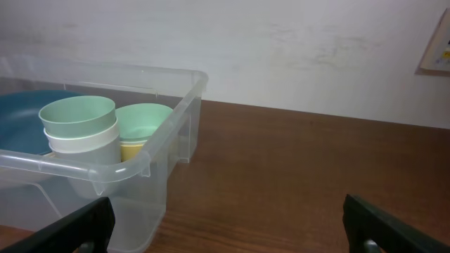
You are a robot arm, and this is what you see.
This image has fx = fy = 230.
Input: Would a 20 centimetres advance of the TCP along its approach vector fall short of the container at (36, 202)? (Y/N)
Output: N
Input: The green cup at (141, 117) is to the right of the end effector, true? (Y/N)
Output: N
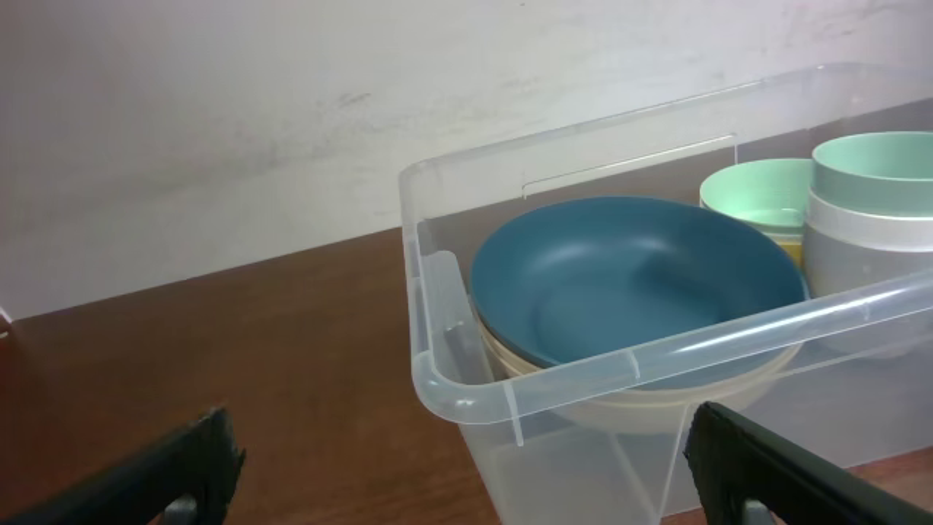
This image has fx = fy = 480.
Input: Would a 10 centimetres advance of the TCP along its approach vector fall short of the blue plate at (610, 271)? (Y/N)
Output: Y
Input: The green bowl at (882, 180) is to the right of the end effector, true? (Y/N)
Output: Y
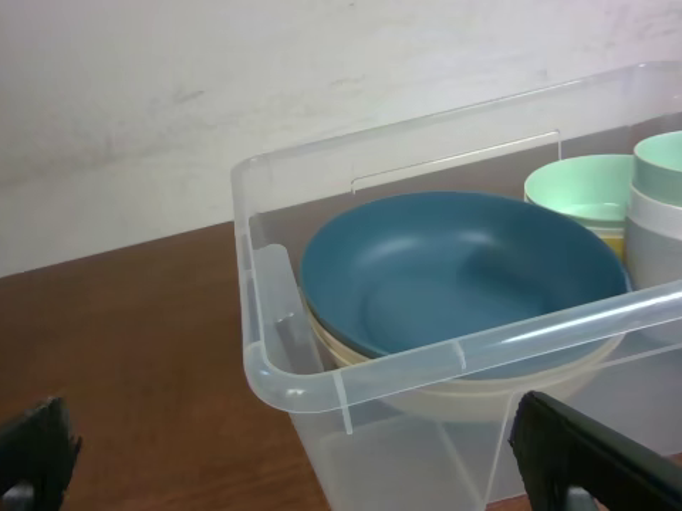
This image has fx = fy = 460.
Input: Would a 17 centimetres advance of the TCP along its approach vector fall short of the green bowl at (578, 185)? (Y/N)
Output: Y
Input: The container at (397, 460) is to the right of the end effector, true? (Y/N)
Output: Y
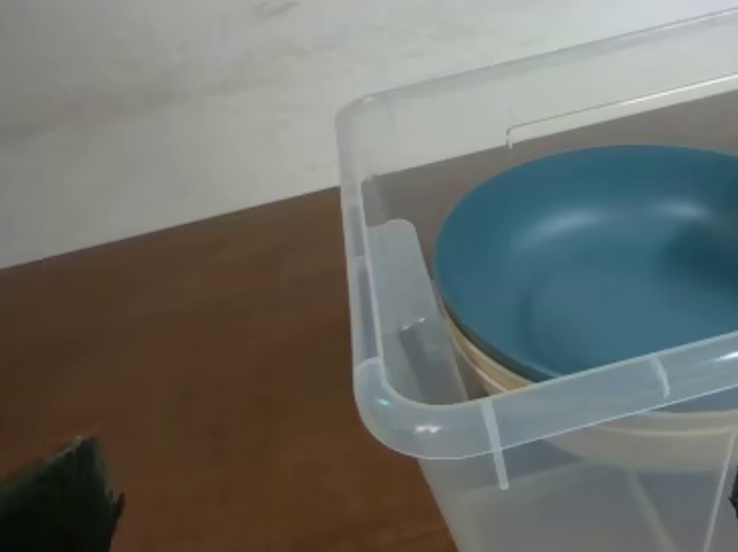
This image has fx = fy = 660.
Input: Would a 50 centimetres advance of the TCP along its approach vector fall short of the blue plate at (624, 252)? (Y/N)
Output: N
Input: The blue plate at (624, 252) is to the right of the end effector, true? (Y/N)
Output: Y
